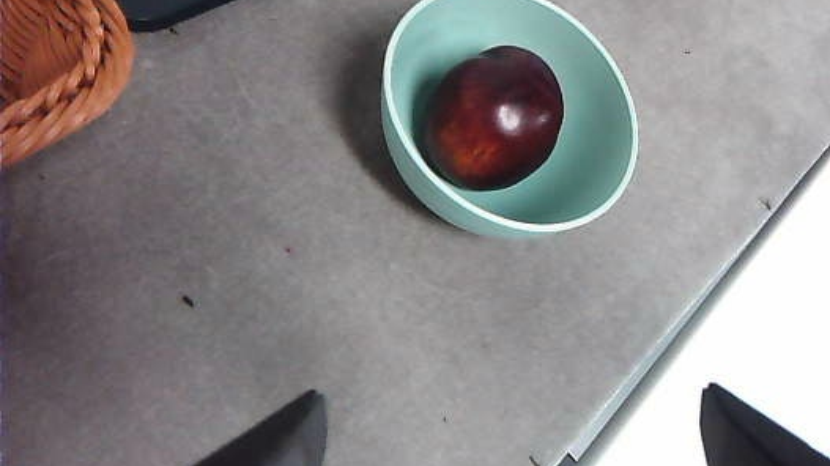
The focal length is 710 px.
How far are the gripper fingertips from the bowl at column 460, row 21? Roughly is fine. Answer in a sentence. The bowl at column 460, row 21 sits 250 millimetres from the gripper's fingertips.
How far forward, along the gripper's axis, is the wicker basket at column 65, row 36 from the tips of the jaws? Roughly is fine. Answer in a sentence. The gripper's remaining advance to be level with the wicker basket at column 65, row 36 is 143 millimetres.
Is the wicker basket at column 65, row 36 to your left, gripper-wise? yep
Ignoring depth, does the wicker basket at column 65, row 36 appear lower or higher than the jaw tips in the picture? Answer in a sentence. The wicker basket at column 65, row 36 is higher in the picture.
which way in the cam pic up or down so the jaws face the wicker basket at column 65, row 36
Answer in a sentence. To point straight at the wicker basket at column 65, row 36, the robot's hand shifts in its camera picture up.
